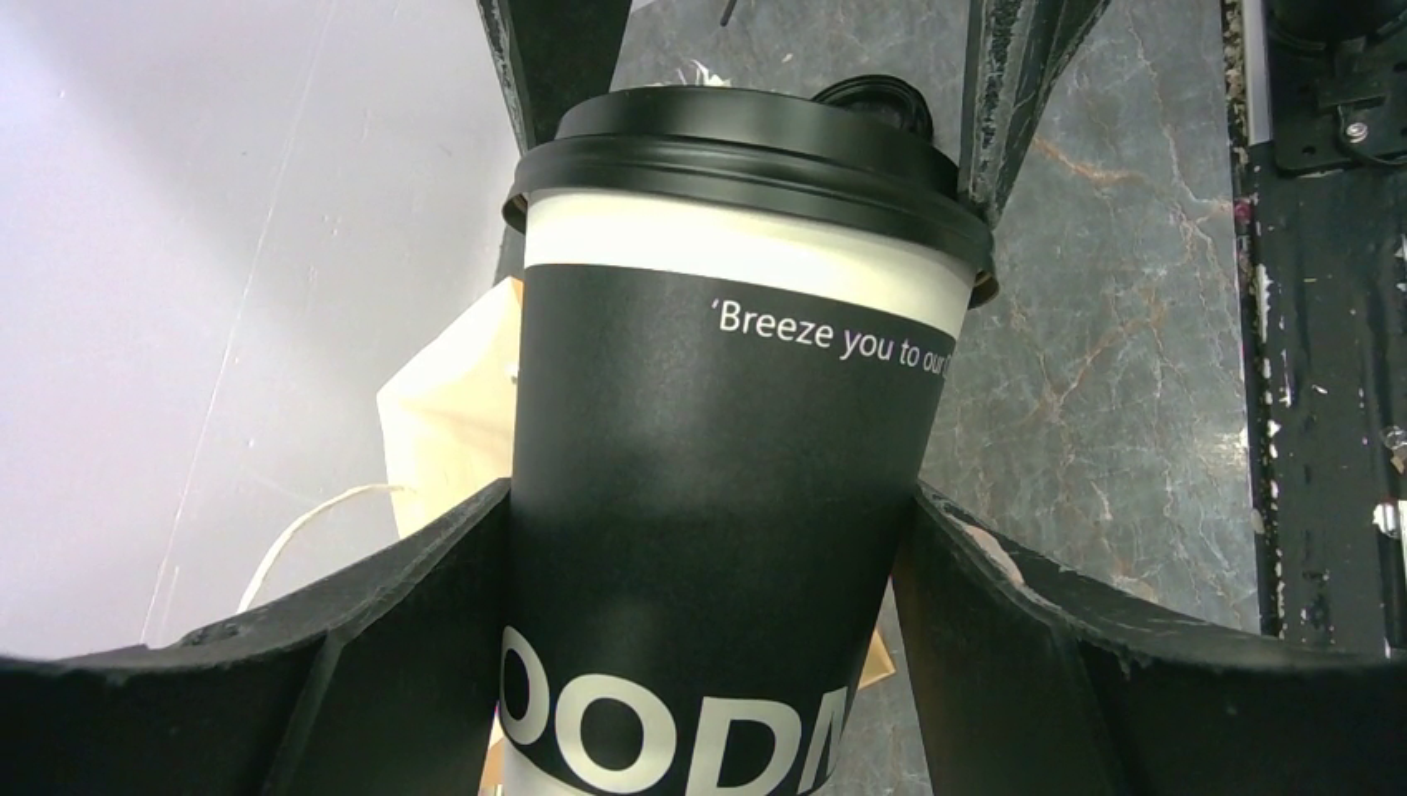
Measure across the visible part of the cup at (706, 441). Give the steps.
Real size: about 6.7 cm
Endpoints: (516, 440), (924, 444)
Size in pixels = sqrt((924 - 516)^2 + (444 - 440)^2) = 408 px
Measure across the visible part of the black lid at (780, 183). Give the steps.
Real size: about 6.5 cm
Endpoints: (542, 144), (977, 217)
Size in pixels = sqrt((977 - 542)^2 + (217 - 144)^2) = 441 px
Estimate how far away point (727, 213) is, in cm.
9.7
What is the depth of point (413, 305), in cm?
78.7
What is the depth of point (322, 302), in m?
0.709
